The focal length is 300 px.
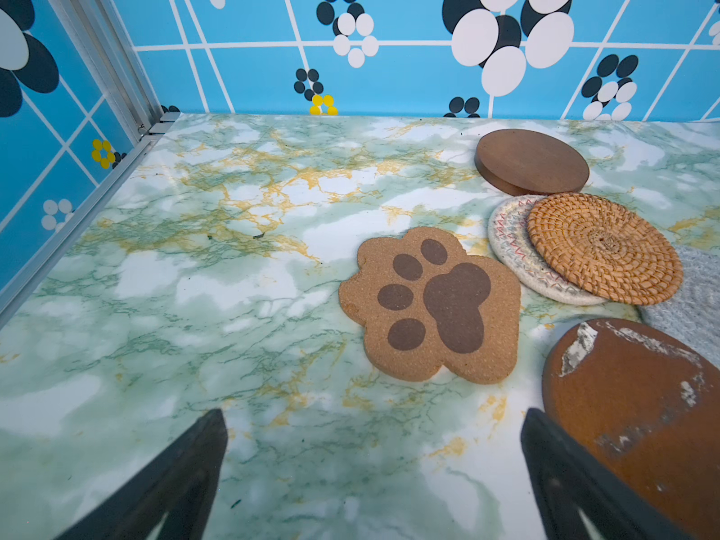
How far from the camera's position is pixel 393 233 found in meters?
0.25

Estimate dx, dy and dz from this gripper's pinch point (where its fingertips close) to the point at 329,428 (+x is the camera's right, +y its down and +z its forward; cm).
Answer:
(-1.9, 3.4, 7.1)

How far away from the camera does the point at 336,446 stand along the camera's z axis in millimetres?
163

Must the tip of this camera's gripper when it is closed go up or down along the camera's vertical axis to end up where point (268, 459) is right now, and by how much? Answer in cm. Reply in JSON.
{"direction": "down", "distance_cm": 4.4}

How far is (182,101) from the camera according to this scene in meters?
0.41

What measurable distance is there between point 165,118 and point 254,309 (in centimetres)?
35.0

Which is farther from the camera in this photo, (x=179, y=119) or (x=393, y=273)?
(x=179, y=119)

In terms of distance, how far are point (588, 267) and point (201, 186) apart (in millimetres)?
334

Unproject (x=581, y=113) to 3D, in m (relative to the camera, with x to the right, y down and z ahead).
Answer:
(0.315, -0.208, 0.405)

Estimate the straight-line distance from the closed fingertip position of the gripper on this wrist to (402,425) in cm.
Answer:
8.1

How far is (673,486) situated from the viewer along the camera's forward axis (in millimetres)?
141

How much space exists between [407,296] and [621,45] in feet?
1.40

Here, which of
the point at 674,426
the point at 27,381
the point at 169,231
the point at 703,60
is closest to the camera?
the point at 674,426

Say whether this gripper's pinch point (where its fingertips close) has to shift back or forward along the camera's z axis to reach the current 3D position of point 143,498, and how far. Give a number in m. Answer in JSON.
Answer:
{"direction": "back", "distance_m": 0.030}

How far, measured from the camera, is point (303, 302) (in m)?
0.21

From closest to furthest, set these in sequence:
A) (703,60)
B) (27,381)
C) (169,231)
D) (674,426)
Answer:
1. (674,426)
2. (27,381)
3. (169,231)
4. (703,60)

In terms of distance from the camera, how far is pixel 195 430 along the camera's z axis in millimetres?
85

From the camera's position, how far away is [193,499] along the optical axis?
0.09 metres

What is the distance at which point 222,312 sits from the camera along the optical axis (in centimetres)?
21.1

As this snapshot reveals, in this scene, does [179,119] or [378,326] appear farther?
[179,119]

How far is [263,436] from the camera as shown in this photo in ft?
0.55

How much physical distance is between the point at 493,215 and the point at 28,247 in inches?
16.95

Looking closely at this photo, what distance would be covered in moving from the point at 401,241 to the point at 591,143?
0.28m

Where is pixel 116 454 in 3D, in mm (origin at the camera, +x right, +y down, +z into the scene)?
(-122, 86, 163)

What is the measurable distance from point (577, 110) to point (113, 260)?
1.834ft

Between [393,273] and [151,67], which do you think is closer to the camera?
[393,273]

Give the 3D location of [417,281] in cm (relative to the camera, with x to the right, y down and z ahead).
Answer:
(4.2, 0.7, 21.5)
